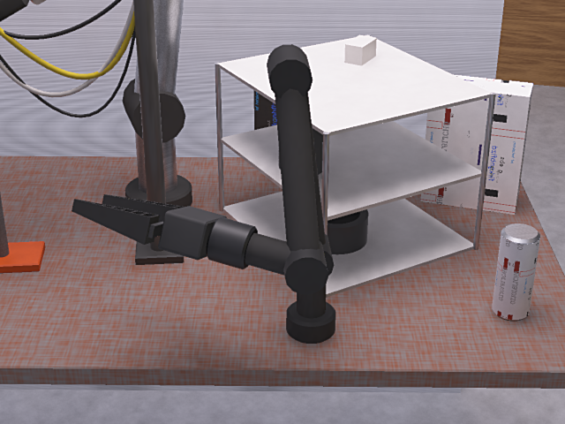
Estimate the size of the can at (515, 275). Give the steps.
Actual size ≈ 14.0 cm
Edge pixels: (510, 320), (522, 223)
Apparent size = √((522 - 510)² + (320 - 223)²) = 98 px
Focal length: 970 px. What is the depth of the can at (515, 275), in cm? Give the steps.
Depth = focal length · actual size / apparent size = 970 · 14.0 / 98 = 138.6 cm
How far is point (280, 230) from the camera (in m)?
1.606
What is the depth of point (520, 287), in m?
1.356
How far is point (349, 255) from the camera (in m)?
1.536
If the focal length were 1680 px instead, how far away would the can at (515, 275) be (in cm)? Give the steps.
Depth = focal length · actual size / apparent size = 1680 · 14.0 / 98 = 240.0 cm
